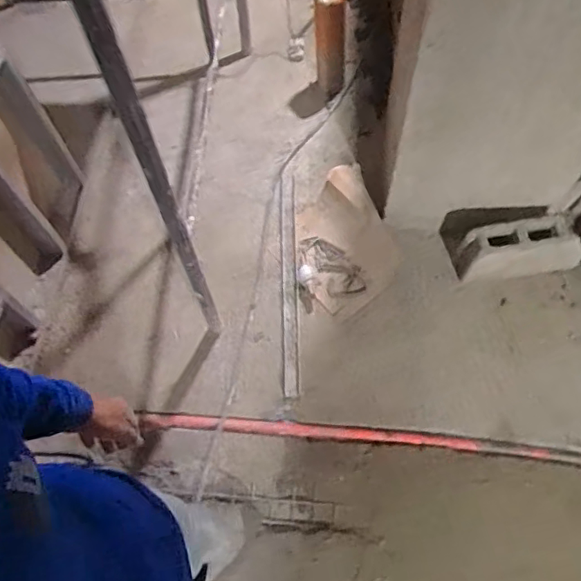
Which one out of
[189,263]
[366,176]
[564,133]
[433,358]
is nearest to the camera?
[189,263]

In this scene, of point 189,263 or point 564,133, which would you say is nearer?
point 189,263

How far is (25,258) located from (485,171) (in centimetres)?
136.1

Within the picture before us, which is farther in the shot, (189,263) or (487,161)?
(487,161)

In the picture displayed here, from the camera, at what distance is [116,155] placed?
2.096 meters

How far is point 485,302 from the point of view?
1690mm

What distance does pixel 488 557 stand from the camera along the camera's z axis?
1397mm

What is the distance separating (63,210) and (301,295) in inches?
31.38

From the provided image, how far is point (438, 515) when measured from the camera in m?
1.451

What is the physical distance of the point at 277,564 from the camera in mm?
1409

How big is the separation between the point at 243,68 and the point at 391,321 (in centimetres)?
124.0

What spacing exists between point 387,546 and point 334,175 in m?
1.118

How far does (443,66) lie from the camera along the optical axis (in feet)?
4.127

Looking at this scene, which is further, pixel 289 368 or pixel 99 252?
pixel 99 252

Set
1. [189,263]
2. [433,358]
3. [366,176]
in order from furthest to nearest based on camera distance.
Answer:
[366,176], [433,358], [189,263]

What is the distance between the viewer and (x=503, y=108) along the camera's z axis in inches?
54.75

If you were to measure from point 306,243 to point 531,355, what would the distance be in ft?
2.550

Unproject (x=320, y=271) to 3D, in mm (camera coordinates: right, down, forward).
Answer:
(97, -62, 1782)

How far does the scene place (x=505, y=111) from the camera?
4.577 feet

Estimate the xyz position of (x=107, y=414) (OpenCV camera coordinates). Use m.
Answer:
(-0.239, 0.162, 0.719)

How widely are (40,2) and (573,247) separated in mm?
2210

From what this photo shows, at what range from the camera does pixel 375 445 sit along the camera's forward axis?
1.551 m

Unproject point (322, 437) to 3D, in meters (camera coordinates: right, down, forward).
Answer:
(0.092, 0.420, 1.576)
